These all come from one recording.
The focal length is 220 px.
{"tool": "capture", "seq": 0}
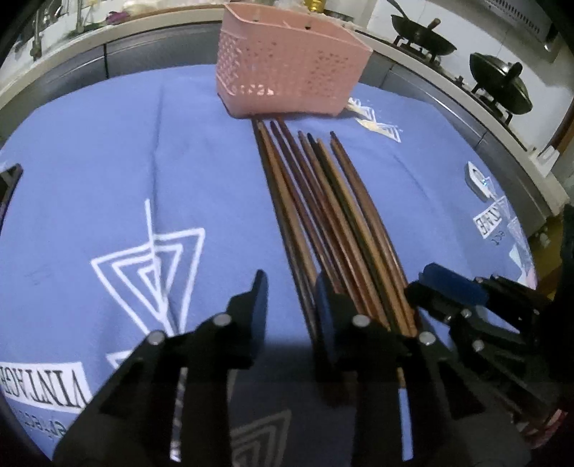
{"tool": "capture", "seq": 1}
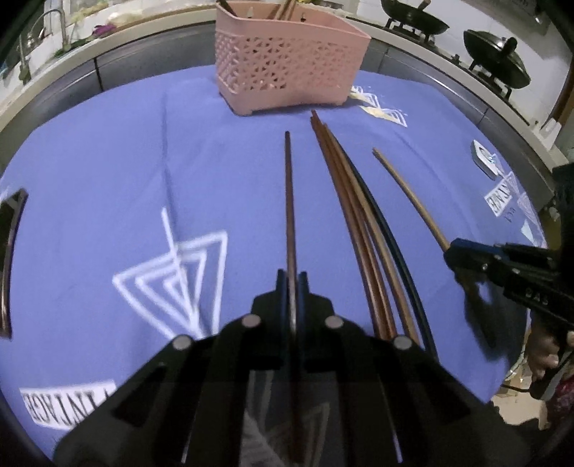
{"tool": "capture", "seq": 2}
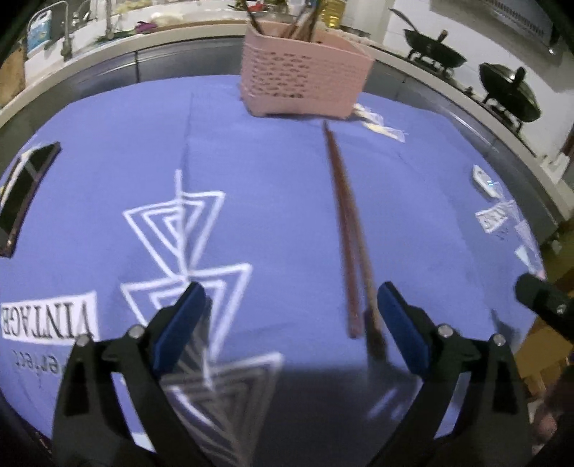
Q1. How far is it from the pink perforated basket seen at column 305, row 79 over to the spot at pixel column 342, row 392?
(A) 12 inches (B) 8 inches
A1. A

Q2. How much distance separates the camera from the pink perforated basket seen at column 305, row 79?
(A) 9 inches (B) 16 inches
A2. A

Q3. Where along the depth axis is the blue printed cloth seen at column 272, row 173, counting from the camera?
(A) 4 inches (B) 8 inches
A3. B

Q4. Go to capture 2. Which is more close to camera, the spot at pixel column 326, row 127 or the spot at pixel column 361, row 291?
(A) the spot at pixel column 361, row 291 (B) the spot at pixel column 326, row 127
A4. A

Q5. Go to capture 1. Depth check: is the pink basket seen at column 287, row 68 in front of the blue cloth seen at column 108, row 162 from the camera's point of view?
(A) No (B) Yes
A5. A

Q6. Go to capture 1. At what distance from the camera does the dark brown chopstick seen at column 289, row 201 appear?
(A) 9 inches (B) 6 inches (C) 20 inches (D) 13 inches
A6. B

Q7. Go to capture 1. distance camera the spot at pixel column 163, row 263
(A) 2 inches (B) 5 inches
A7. B

